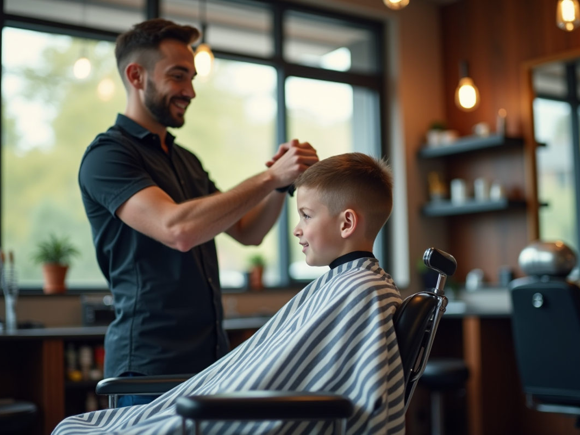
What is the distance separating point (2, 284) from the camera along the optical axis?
3.49 m

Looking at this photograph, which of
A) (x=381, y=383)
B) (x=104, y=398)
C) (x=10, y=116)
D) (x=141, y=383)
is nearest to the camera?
(x=381, y=383)

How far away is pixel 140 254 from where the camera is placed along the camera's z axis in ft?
5.97

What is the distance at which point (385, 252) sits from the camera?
545 centimetres

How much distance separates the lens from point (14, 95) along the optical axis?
403cm

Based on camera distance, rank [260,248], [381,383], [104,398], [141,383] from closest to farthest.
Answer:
[381,383]
[141,383]
[104,398]
[260,248]

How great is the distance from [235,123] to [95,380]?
2279mm

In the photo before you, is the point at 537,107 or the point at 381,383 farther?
the point at 537,107

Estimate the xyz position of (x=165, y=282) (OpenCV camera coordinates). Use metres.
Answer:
(-0.32, 0.17, 1.81)

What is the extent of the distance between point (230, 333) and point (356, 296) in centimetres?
210

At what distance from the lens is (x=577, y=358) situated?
10.3 feet

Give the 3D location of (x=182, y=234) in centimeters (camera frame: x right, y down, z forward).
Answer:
(-26, 4, 172)

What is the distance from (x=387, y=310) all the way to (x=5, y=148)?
10.5 feet

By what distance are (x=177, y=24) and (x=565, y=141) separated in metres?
3.52

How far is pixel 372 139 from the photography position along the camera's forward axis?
554 centimetres

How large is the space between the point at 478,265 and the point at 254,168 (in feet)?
6.08

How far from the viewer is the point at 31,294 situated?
3801 mm

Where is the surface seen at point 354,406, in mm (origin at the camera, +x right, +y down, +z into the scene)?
(117, 340, 1259)

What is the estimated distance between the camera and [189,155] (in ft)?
7.16

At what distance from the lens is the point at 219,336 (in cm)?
191

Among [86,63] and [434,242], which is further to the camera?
[434,242]

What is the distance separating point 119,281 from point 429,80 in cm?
431

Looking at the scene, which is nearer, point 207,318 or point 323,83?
point 207,318
